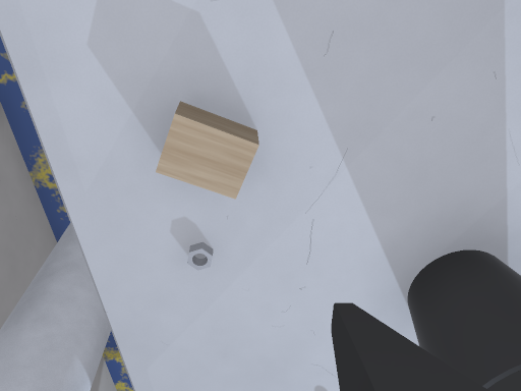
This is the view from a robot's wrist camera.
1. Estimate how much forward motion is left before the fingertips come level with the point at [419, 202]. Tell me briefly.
5.1 inches along the approach axis.
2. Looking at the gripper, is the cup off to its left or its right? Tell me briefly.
Going by the photo, right.
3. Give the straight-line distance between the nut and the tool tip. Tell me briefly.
5.8 inches in a straight line.
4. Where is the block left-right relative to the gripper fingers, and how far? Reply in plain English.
0.3 inches to the right to line up with the block.
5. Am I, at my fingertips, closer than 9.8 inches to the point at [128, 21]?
Yes
